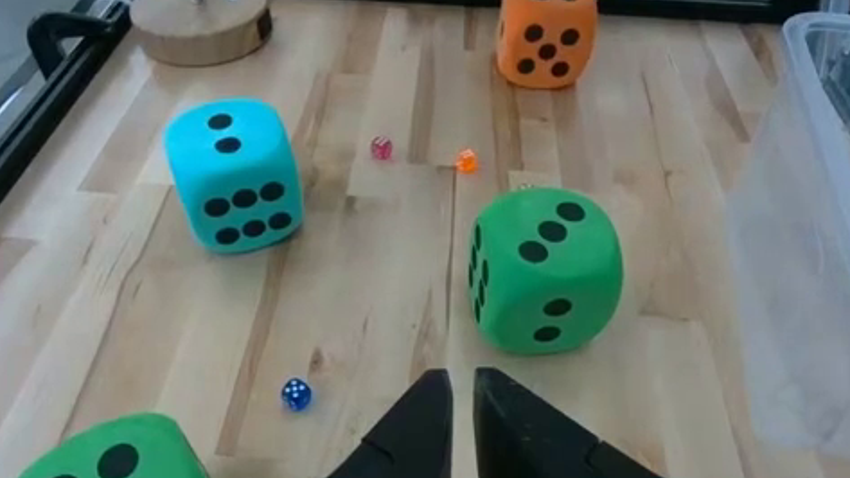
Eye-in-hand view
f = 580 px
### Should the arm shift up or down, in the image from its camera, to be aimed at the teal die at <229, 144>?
Up.

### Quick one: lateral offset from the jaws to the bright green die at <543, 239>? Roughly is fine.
7 cm to the right.

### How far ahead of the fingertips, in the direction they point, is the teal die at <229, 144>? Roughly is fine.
30 cm.

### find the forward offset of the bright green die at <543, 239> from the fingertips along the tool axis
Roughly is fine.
23 cm.

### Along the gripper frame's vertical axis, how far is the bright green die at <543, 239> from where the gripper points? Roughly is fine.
3 cm down.

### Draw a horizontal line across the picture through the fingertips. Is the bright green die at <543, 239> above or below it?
Above.

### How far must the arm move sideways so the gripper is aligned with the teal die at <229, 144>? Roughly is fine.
13 cm to the left.

